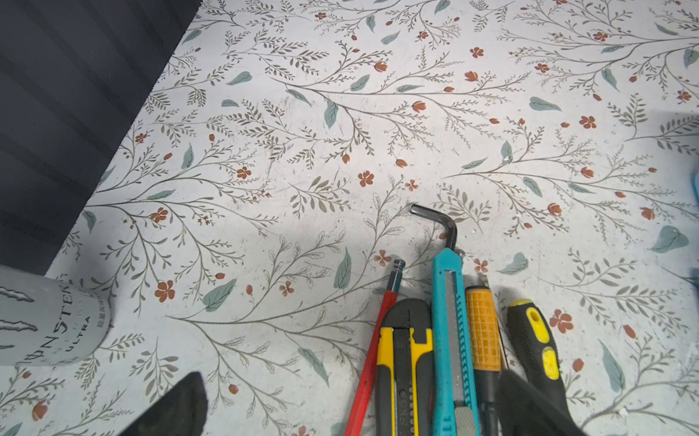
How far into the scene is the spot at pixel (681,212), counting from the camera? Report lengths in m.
0.258

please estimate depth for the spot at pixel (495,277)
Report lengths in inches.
9.8

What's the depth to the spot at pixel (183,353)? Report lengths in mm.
239

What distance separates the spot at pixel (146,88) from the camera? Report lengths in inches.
16.5

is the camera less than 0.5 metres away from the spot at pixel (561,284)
Yes.

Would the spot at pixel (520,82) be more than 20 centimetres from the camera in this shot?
Yes.

